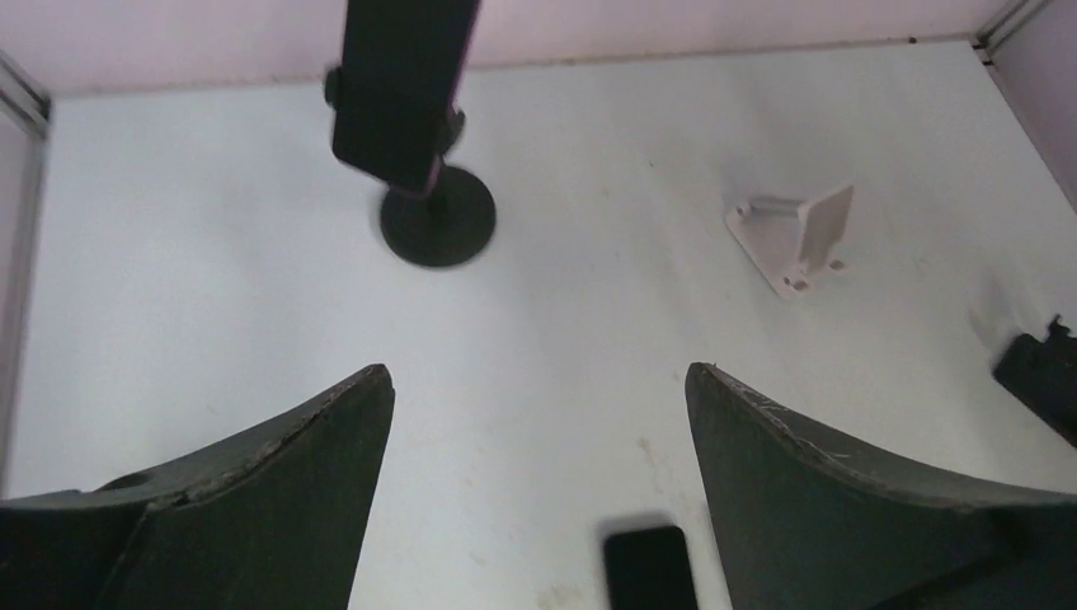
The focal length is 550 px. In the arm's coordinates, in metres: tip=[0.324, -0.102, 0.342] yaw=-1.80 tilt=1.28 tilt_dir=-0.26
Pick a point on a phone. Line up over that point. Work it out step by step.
Phone: at (644, 553)
Going straight down, the gripper lands at: (491, 481)
Error right in the picture: about 0.127 m
Error up in the picture: about -0.056 m
Picture right, in the arm's axes = (cos(yaw), sin(yaw)) = (cos(-1.80), sin(-1.80)) = (-0.227, -0.974)
Picture up, in the arm's axes = (-sin(yaw), cos(yaw)) = (0.974, -0.227)
Move = error right * picture right + error up * picture up = 0.127 * (-0.227, -0.974) + (-0.056) * (0.974, -0.227) = (-0.083, -0.111) m
Target = tip + move = (0.324, -0.102) + (-0.083, -0.111) = (0.241, -0.213) m
Distance to move = sqrt((-0.083)^2 + (-0.111)^2) = 0.139 m
Lined up before the move (within 0.02 m)? 0.139 >= 0.02, so no
